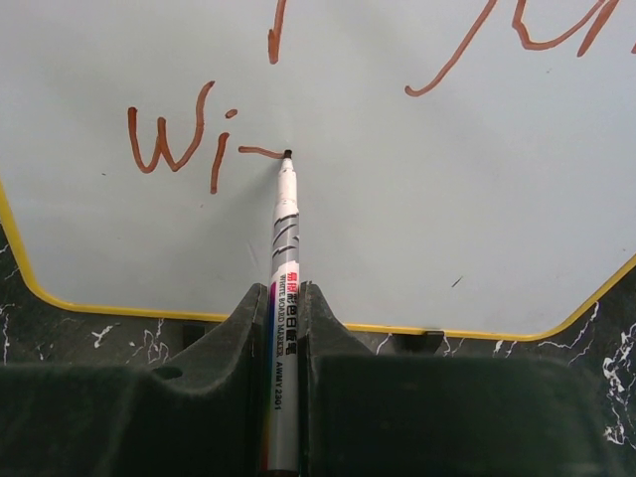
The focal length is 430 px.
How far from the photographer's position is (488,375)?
3.4 cm

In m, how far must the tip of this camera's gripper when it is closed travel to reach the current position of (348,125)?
0.079

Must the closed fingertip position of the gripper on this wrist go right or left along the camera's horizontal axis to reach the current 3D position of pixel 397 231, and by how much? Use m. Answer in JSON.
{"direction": "right", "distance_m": 0.053}

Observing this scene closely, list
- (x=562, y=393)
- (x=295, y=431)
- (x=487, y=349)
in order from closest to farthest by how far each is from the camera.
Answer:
(x=562, y=393) → (x=295, y=431) → (x=487, y=349)

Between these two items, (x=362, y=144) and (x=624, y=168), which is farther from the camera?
(x=624, y=168)

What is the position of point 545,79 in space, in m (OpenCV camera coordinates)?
(0.092, -0.064, 0.175)

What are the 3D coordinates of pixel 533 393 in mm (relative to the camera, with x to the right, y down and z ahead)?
(16, 12, 33)

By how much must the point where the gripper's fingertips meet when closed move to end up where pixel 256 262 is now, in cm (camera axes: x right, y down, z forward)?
(-2.2, -0.6, 8.8)

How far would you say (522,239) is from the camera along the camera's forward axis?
0.241 m

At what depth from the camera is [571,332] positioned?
14.38 inches

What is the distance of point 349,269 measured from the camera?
248 millimetres

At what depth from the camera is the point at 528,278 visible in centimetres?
26.6

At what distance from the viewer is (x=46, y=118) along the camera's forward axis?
0.168 m

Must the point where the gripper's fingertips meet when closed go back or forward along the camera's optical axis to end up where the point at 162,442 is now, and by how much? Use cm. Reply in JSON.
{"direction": "back", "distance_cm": 10.7}

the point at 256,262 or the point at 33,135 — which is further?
the point at 256,262

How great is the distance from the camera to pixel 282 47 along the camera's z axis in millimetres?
158

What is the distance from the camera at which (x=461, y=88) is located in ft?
0.576

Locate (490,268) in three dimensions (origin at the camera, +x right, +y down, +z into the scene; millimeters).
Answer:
(102, 18, 256)

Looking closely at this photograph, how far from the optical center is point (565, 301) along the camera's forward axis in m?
0.285

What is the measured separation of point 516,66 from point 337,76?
7.1cm

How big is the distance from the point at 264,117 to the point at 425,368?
0.158m

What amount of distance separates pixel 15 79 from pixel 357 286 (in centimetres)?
19.2

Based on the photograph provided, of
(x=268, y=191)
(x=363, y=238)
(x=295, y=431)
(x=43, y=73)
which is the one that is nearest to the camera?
(x=295, y=431)

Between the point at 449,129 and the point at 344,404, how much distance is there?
6.77 inches

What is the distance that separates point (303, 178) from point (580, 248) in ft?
0.554

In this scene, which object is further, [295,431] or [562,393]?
[295,431]
